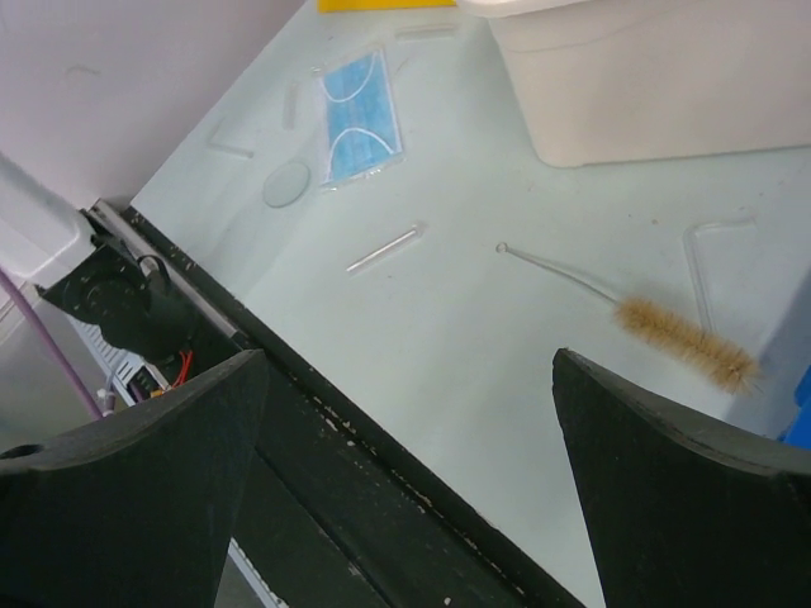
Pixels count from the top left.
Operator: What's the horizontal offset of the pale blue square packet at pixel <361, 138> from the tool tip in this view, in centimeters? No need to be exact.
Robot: Should be 5 centimeters left.
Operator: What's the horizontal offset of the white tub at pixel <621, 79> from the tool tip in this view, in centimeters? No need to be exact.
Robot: Should be 14 centimeters right.
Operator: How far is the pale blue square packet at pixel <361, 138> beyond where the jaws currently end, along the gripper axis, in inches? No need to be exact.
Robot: 15 inches more.
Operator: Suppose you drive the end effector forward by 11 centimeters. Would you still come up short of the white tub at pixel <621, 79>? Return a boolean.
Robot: True
